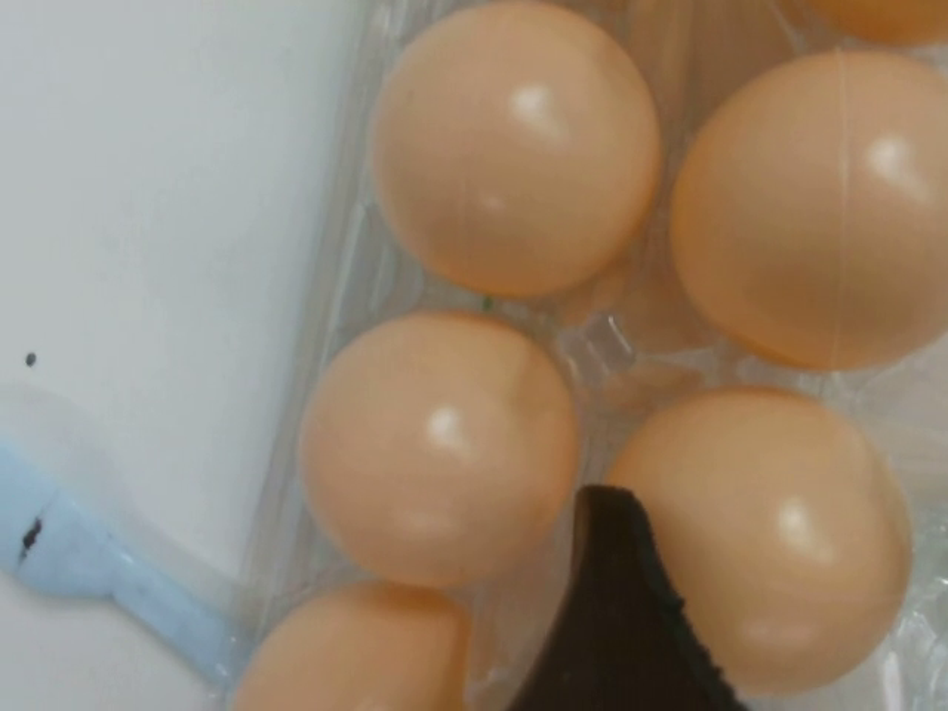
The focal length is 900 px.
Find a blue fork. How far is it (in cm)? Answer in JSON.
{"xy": [83, 563], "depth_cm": 20.3}
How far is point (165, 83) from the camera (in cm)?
20.1
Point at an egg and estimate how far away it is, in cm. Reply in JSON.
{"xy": [763, 535], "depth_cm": 11.6}
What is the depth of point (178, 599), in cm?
19.9
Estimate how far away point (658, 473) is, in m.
0.125
